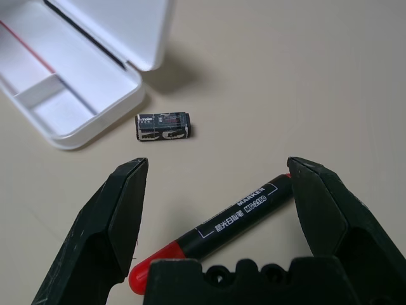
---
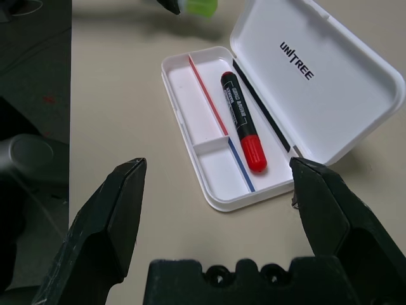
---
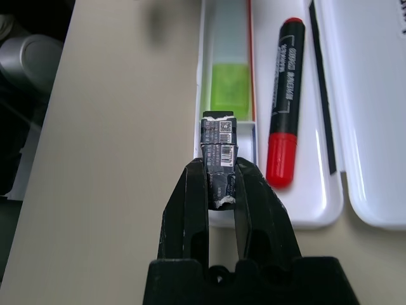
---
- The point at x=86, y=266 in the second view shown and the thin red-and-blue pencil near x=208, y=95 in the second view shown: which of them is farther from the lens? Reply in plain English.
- Of the point at x=86, y=266 in the second view shown and the thin red-and-blue pencil near x=208, y=95 in the second view shown, the one with the larger depth is the thin red-and-blue pencil near x=208, y=95 in the second view shown.
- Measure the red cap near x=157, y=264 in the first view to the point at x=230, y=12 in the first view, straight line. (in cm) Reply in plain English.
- The real-world distance between the red cap near x=157, y=264 in the first view and the point at x=230, y=12 in the first view is approximately 32.6 centimetres.
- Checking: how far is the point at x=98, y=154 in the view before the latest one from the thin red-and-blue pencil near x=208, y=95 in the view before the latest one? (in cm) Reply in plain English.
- The Euclidean distance from the point at x=98, y=154 in the view before the latest one to the thin red-and-blue pencil near x=208, y=95 in the view before the latest one measures 12.6 centimetres.
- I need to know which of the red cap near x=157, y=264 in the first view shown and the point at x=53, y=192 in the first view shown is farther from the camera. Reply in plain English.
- Of the red cap near x=157, y=264 in the first view shown and the point at x=53, y=192 in the first view shown, the more distant from the viewpoint is the point at x=53, y=192 in the first view shown.
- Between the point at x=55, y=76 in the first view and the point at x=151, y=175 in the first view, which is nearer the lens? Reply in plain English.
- Of the point at x=151, y=175 in the first view and the point at x=55, y=76 in the first view, nearest the camera position is the point at x=151, y=175 in the first view.
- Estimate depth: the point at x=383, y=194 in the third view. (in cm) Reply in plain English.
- In camera coordinates, the point at x=383, y=194 in the third view has a depth of 12.5 centimetres.
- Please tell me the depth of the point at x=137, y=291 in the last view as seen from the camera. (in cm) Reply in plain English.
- From where the picture was taken, the point at x=137, y=291 in the last view is about 14.4 centimetres away.
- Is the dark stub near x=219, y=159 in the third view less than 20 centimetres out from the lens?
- yes
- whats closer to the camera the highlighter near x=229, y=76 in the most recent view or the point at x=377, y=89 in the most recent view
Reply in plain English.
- Of the point at x=377, y=89 in the most recent view and the highlighter near x=229, y=76 in the most recent view, the one nearer the lens is the point at x=377, y=89 in the most recent view.
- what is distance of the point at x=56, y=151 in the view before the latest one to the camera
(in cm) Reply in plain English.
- The point at x=56, y=151 in the view before the latest one lies at roughly 41.7 centimetres from the camera.
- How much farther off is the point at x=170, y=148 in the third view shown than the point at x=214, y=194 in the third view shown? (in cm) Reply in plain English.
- Relative to the camera, the point at x=170, y=148 in the third view shown is deeper than the point at x=214, y=194 in the third view shown by 5.9 centimetres.
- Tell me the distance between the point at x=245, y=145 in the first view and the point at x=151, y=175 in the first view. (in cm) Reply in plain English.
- The segment joining the point at x=245, y=145 in the first view and the point at x=151, y=175 in the first view has a length of 7.9 centimetres.
